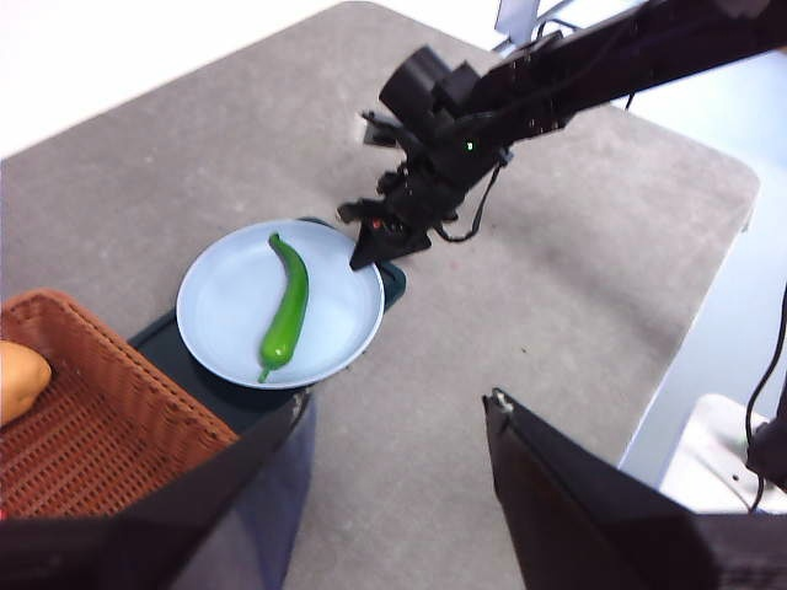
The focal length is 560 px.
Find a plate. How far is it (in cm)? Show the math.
Location: (228, 302)
Edge pixels: (179, 325), (382, 284)
Span in the image = √((382 - 179)² + (325 - 284)²) = 207 px
Actual span ≈ 20.6 cm
Distance from the camera = focal length · actual span / span in the image = 560 · 20.6 / 207 = 55.7 cm
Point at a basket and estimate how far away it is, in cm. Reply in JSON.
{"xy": [86, 418], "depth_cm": 48.0}
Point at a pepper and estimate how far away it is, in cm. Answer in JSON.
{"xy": [285, 312], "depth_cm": 56.1}
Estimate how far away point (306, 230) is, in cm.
63.8
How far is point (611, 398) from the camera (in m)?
0.55
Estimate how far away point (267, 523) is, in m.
0.10
